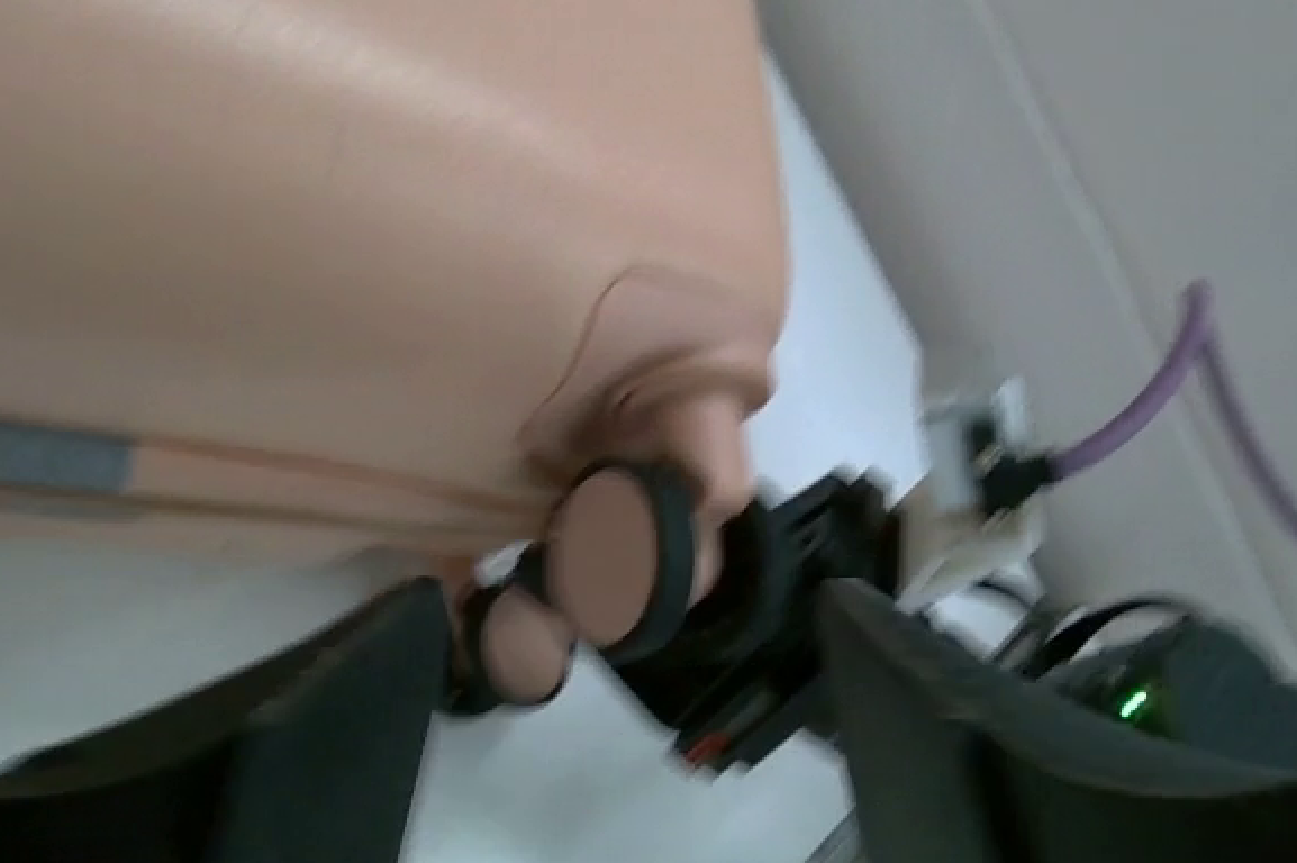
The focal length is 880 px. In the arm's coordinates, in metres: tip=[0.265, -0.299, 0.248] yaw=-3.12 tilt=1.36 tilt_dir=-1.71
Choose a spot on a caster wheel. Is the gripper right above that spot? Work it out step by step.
Caster wheel: pixel (621, 547)
Where the gripper would land: (266, 752)
Offset right in the image ≈ 0.044 m
Offset up in the image ≈ 0.039 m
Image right, in the arm's axes = (cos(yaw), sin(yaw)) = (cos(-3.12), sin(-3.12)) = (-1.000, -0.022)
Image up, in the arm's axes = (-sin(yaw), cos(yaw)) = (0.022, -1.000)
Move = offset right × image right + offset up × image up = 0.044 × (-1.000, -0.022) + 0.039 × (0.022, -1.000) = (-0.043, -0.040) m
Target = tip + move = (0.265, -0.299) + (-0.043, -0.040) = (0.222, -0.339) m
Length of the move = √((-0.043)² + (-0.040)²) = 0.059 m
Lined up (within 0.02 m)? 0.059 ≥ 0.02, so no
